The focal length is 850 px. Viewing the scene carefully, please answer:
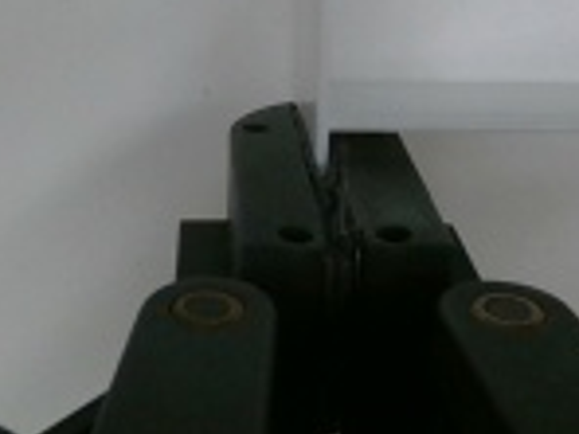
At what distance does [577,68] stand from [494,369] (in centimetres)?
12.2

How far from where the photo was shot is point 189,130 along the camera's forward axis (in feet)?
0.57

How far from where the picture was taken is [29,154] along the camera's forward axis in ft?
0.58

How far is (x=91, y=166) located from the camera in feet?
0.58

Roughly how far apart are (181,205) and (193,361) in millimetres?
112

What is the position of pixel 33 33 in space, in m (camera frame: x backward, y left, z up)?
(-0.169, 0.053, 0.038)

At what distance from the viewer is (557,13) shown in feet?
0.57

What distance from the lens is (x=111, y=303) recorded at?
0.608 ft

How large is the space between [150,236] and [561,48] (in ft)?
0.31

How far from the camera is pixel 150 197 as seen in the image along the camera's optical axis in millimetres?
179

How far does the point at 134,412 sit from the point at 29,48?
4.93 inches

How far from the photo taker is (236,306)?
0.251 feet

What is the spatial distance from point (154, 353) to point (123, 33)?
11.4cm

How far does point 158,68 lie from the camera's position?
172 millimetres

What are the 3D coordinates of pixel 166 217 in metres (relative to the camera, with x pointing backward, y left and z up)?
(-0.180, 0.026, 0.000)

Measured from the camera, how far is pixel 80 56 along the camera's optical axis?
171 mm

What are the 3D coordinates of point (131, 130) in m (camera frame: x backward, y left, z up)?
(-0.175, 0.033, 0.018)
